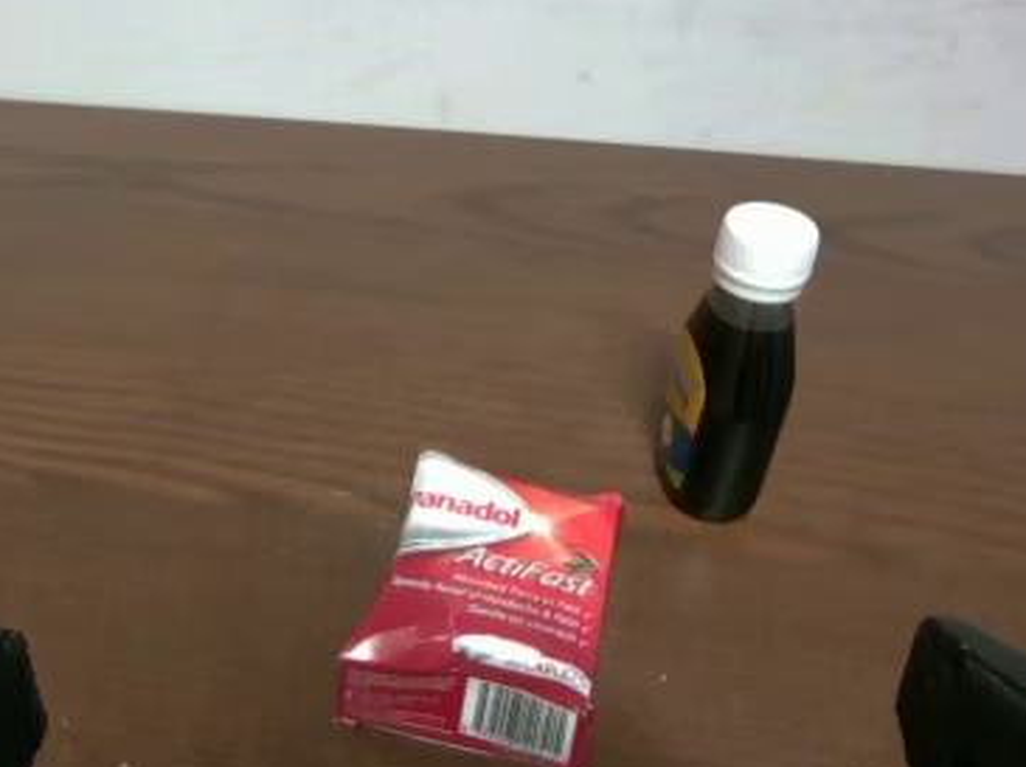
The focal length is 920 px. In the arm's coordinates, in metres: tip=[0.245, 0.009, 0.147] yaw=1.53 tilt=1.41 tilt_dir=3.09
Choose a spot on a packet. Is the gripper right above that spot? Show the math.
Packet: at (484, 613)
Going straight down, the gripper lands: below the picture
Offset right in the picture ~ 0.018 m
Offset up in the picture ~ 0.103 m
Picture right, in the arm's axes = (cos(yaw), sin(yaw)) = (cos(1.53), sin(1.53)) = (0.041, 0.999)
Picture up, in the arm's axes = (-sin(yaw), cos(yaw)) = (-0.999, 0.041)
Move = offset right * picture right + offset up * picture up = 0.018 * (0.041, 0.999) + 0.103 * (-0.999, 0.041) = (-0.102, 0.022) m
New position = tip + move = (0.245, 0.009) + (-0.102, 0.022) = (0.143, 0.031) m
Distance to move = sqrt((-0.102)**2 + 0.022**2) = 0.104 m
Lined up (within 0.02 m)? 0.104 >= 0.02, so no
